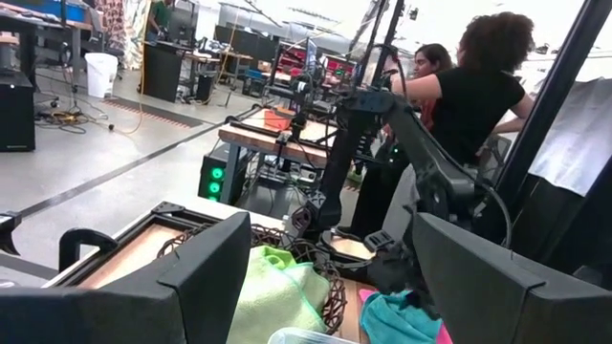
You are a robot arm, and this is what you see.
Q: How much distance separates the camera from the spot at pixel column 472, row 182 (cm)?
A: 47.6 cm.
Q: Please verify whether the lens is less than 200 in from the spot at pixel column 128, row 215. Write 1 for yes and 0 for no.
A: 1
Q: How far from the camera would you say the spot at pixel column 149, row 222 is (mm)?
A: 730 mm.
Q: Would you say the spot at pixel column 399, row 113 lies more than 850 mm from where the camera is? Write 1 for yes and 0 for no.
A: 0
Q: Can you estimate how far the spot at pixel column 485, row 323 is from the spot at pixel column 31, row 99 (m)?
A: 3.556 m.
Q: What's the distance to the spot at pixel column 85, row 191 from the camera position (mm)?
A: 2398 mm.
